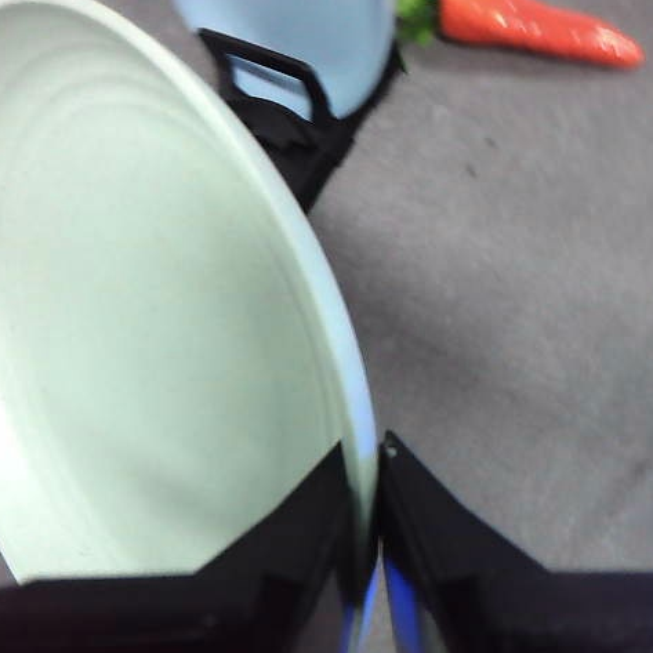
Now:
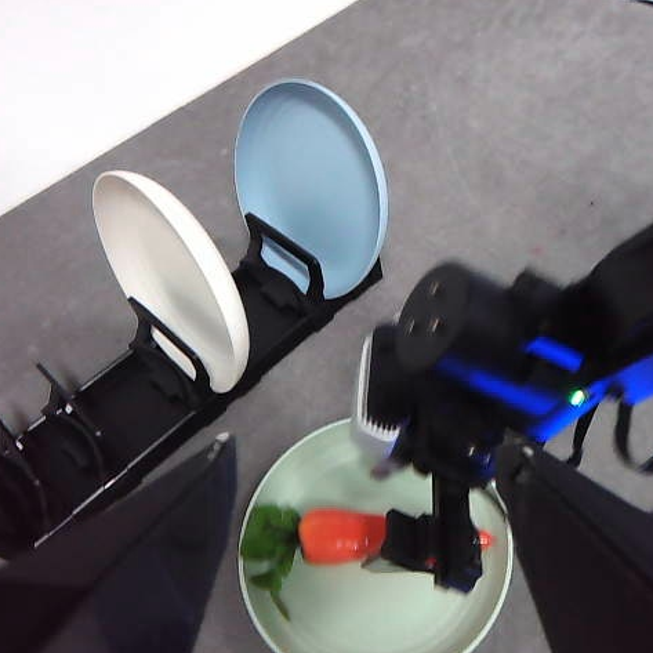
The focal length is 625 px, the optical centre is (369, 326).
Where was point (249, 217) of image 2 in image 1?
[203, 34]
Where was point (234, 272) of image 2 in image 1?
hidden
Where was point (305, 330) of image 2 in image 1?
[325, 169]
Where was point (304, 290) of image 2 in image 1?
[307, 116]
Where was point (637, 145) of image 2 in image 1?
out of view
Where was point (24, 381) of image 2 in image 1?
hidden
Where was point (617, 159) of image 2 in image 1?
out of view
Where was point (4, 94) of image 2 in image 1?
out of view
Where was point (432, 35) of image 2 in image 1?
out of view
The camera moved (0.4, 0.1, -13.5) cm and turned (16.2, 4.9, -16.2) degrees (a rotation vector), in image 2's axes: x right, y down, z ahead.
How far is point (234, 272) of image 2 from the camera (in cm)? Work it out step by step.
In image 1: hidden, so can't triangulate
Depth: about 65.3 cm
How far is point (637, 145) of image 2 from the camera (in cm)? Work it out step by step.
In image 1: out of view, so can't triangulate
Depth: about 71.7 cm
